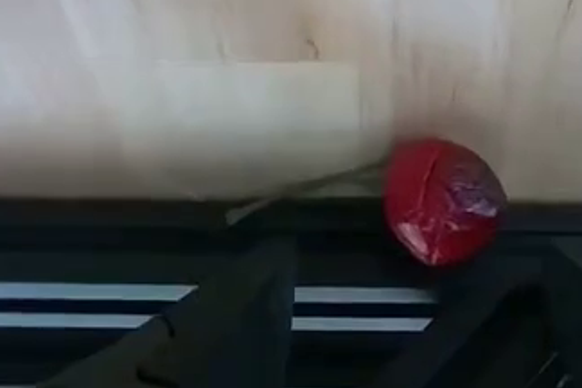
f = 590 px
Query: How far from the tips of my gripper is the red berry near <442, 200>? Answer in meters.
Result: Distance from the claw tips to the red berry near <442, 200> is estimated at 0.013 meters.
